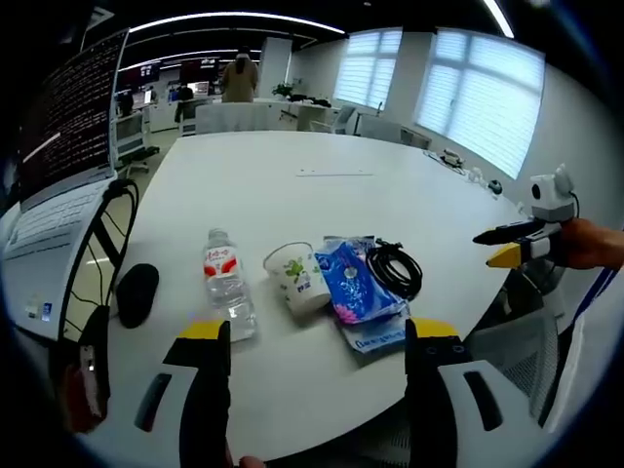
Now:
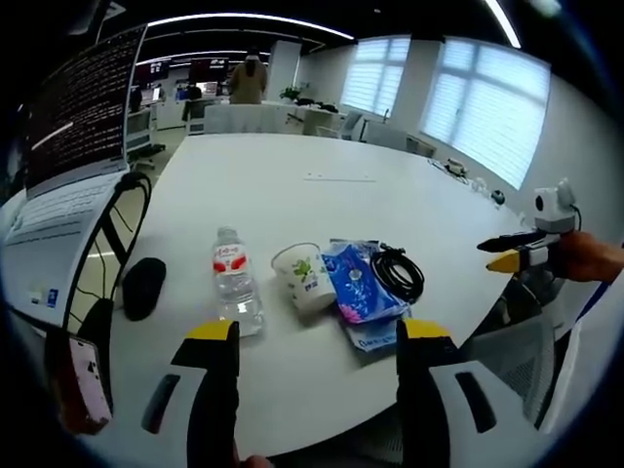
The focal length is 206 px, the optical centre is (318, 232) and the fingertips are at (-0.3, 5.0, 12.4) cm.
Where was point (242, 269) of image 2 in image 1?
[233, 272]
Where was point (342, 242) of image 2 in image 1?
[336, 239]
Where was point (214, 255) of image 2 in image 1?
[204, 259]
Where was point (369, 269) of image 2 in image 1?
[364, 266]
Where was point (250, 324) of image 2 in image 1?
[242, 328]
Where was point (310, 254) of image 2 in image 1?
[302, 254]
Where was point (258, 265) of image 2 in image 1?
[250, 267]
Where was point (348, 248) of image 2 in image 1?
[342, 245]
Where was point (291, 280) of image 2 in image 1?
[283, 281]
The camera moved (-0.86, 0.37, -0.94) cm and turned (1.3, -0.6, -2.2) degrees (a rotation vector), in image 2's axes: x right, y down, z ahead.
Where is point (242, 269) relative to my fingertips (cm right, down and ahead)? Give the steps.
Match in image 1: (233, 272)
Lens distortion: small
Corrected for the turn = (233, 272) rotated by (-1.3, 0.6, 2.2) degrees = (234, 273)
Parallax in x = 234 - 242 = -8 px, too small to triangulate
Depth by eye ~ 23.4 cm
Right of the camera ~ -9.0 cm
Down from the camera ~ 4.5 cm
From the fingertips = (right, down, depth) - fingertips = (-9.0, 4.5, 23.4) - (-0.3, 5.0, 12.4) = (-8.7, -0.5, 11.0) cm
Between the fingers? no
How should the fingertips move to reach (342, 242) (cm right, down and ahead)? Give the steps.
Match in image 1: (336, 239)
Lens distortion: small
Corrected for the turn = (336, 239) rotated by (-1.3, 0.6, 2.2) degrees = (338, 244)
Parallax in x = 338 - 342 = -4 px, too small to triangulate
Depth by eye ~ 35.9 cm
Right of the camera = (x - centre x) * depth / focal length = (342 - 318) * 35.9 / 206 = 4.2 cm
Down from the camera = (y - centre y) * depth / focal length = (242 - 232) * 35.9 / 206 = 1.7 cm
From the fingertips = (right, down, depth) - fingertips = (4.2, 1.7, 35.9) - (-0.3, 5.0, 12.4) = (4.5, -3.3, 23.5) cm
Between the fingers? no
